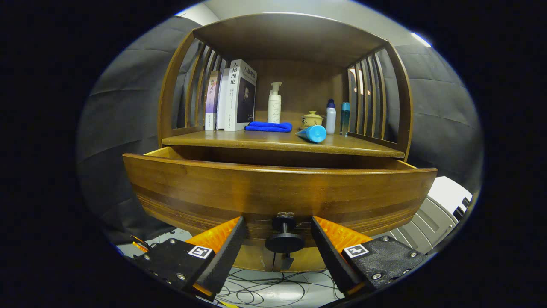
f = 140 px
Straight-line distance, the countertop seen at <257, 139> to the folded blue cloth seen at <268, 126>? A rough figure will do.
18 centimetres
Report the depth value at the white pump bottle seen at <274, 103>. A rough figure will do.
44 centimetres
Find which of the small lidded cup seen at <312, 119> and the point at <193, 133> lies farther from the camera.
the small lidded cup seen at <312, 119>
